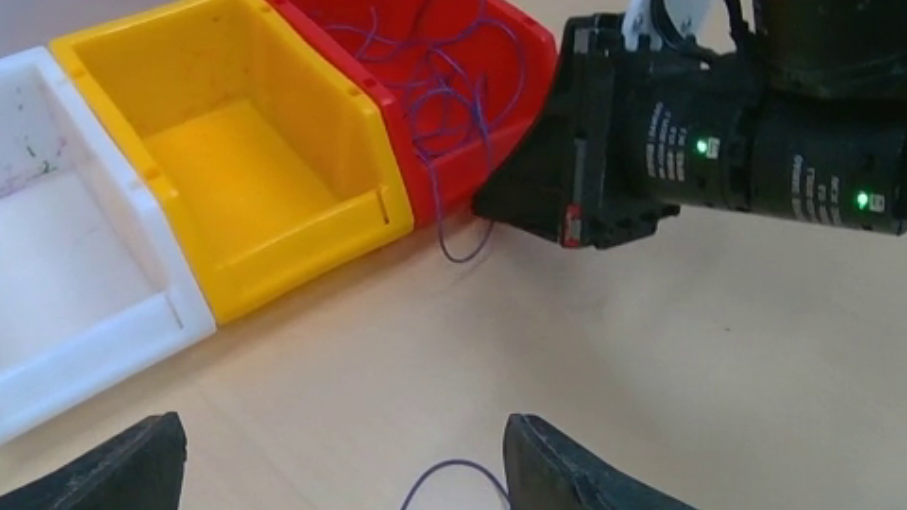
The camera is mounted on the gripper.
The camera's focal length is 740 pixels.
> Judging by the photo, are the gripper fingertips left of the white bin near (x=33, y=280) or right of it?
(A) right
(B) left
A
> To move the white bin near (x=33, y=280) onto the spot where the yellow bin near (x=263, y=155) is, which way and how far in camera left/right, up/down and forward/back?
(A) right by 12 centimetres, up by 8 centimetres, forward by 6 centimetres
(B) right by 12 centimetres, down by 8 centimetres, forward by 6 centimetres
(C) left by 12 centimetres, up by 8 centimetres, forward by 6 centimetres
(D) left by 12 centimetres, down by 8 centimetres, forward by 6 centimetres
A
